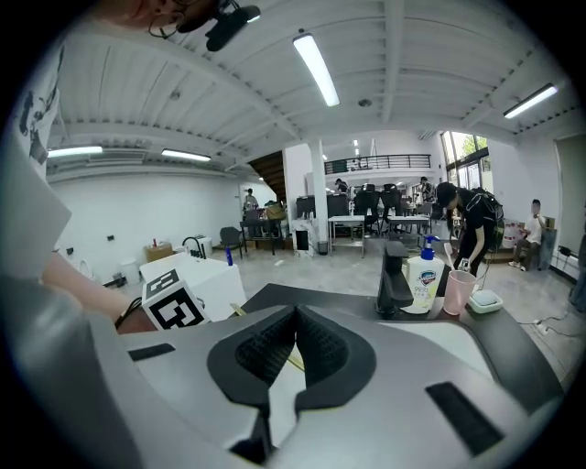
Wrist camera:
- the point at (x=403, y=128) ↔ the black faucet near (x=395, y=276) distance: 12 ft
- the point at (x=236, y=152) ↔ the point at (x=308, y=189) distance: 9 ft
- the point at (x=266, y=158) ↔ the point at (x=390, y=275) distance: 16 ft
